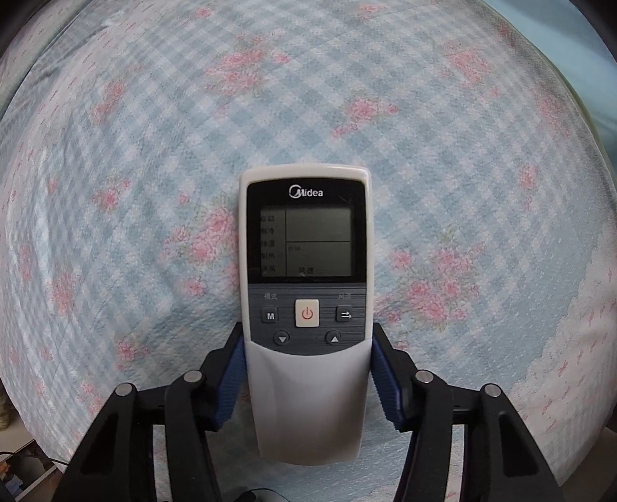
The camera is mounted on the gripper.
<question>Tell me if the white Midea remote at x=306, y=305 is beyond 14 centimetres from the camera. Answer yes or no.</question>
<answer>No.</answer>
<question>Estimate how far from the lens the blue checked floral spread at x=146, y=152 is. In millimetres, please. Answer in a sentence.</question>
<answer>The camera sees the blue checked floral spread at x=146, y=152 at a depth of 116 millimetres.</answer>
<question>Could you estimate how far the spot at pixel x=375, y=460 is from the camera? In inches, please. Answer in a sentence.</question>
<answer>The camera is separated from the spot at pixel x=375, y=460 by 4.5 inches.</answer>
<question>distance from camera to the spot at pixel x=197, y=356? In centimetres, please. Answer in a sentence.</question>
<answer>The camera is separated from the spot at pixel x=197, y=356 by 11.6 centimetres.</answer>
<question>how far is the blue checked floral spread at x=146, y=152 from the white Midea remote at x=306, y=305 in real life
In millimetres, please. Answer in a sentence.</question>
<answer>The segment joining the white Midea remote at x=306, y=305 and the blue checked floral spread at x=146, y=152 has a length of 128 millimetres.</answer>
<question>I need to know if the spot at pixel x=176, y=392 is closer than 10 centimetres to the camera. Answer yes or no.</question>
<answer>Yes.</answer>
